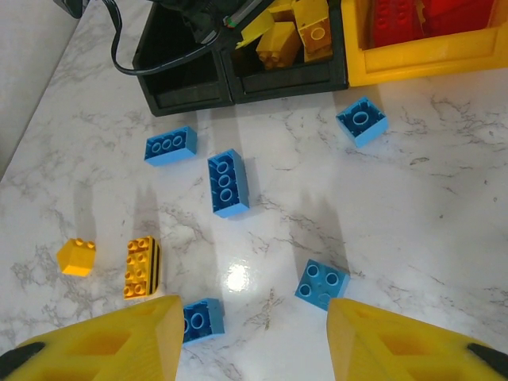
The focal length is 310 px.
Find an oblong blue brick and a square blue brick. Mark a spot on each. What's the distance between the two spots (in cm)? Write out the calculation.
Oblong blue brick: pixel (228, 182), depth ≈ 31.1 cm
Square blue brick: pixel (322, 283), depth ≈ 23.9 cm
Difference in the image plane ≈ 11.1 cm
Depth difference = 31.1 − 23.9 = 7.2 cm
Distance = √(difference in the image plane² + depth difference²) = √(11.1² + 7.2²) = 13.2 cm
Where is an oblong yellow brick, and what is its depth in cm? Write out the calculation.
Location: (140, 266)
Edge pixels: (141, 297), (144, 236)
Apparent span = √((144 − 141)² + (297 − 236)²) = 61 px
True span ≈ 6.2 cm
Distance = focal length × true span ÷ apparent span = 310 × 6.2 ÷ 61 = 31.5 cm
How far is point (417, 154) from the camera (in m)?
0.261
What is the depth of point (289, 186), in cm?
30.5
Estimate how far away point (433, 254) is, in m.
0.230
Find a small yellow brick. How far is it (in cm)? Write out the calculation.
Location: (77, 256)
Edge pixels: (72, 274), (78, 238)
Apparent span = √((78 − 72)² + (274 − 238)²) = 36 px
True span ≈ 4.3 cm
Distance = focal length × true span ÷ apparent span = 310 × 4.3 ÷ 36 = 37.0 cm
